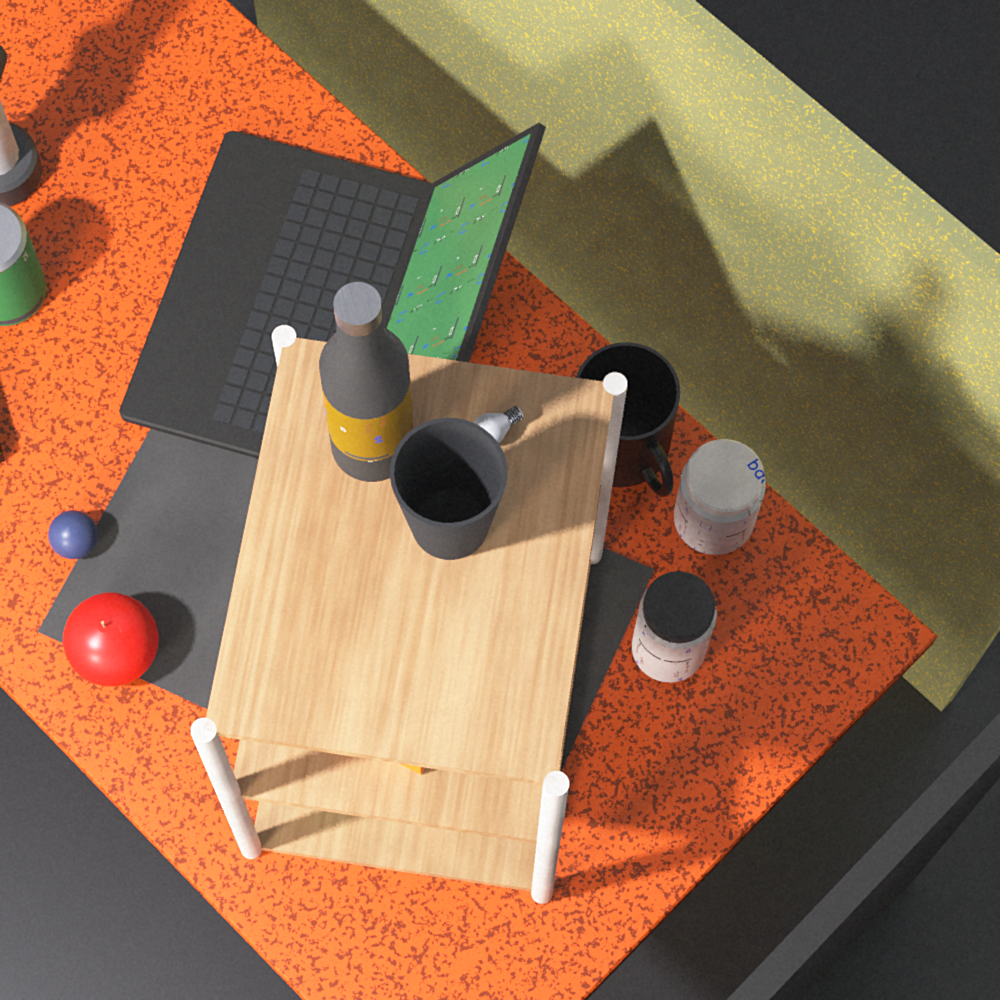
Along the camera's viewing axis, the jar at [719, 497] is one hundred ninety-seven centimetres out.
Between the ball at [72, 534] and the bottle at [364, 386], the one closer to the camera is the bottle.
From the look of it, the bulb at [499, 422] is one hundred sixty-eight centimetres from the camera.
Between the spot at pixel [235, 157] and the spot at pixel [348, 351], the more distant from the lens is the spot at pixel [235, 157].
The vector from the ball at [72, 534] to the jar at [719, 497] has a length of fifty-five centimetres.
The spot at pixel [644, 651] is at a depth of one hundred ninety-seven centimetres.
In camera coordinates, the spot at pixel [259, 232] has a depth of two hundred sixteen centimetres.
Measured from the camera, the spot at pixel [664, 986] is two hundred fifty-eight centimetres away.
